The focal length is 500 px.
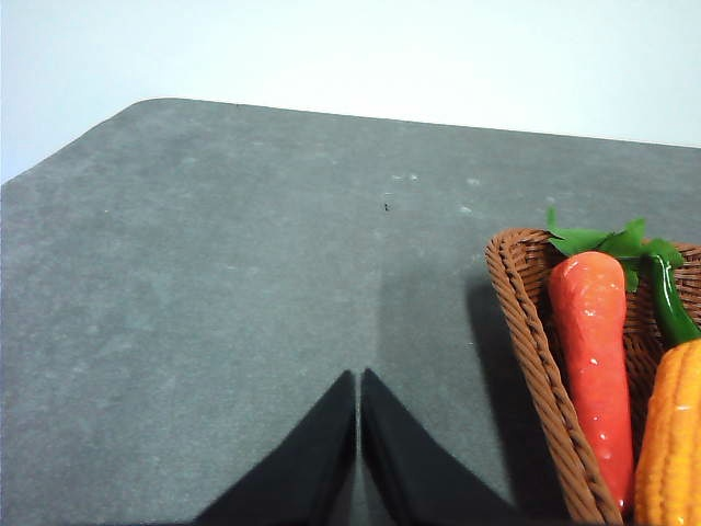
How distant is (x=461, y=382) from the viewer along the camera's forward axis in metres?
0.297

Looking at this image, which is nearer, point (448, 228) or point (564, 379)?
point (564, 379)

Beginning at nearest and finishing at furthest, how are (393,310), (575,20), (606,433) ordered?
(606,433)
(393,310)
(575,20)

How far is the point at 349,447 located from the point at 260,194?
16.25 inches

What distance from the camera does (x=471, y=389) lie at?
0.293 m

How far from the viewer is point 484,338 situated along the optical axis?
333 mm

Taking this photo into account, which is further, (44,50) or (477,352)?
(44,50)

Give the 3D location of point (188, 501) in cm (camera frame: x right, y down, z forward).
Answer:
(-7.8, 10.6, 22.3)

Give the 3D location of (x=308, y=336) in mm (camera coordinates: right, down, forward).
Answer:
(-36, 48, 321)

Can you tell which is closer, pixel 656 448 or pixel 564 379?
pixel 656 448

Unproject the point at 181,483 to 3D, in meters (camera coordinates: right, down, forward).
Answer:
(-0.084, 0.102, 0.230)

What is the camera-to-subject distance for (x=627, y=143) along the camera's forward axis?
727 mm

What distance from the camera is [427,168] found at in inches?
22.94

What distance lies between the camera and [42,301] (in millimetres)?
326

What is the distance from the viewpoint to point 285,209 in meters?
0.464

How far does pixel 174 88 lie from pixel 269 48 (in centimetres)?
15.3

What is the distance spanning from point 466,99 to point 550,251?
446 millimetres

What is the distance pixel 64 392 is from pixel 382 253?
0.241 metres

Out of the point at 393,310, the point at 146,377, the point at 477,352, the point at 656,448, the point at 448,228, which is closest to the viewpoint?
the point at 656,448

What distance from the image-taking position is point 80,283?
0.346 metres

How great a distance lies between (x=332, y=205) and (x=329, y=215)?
0.020m

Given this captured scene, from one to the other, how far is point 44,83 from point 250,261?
560 mm

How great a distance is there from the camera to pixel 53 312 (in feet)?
1.047
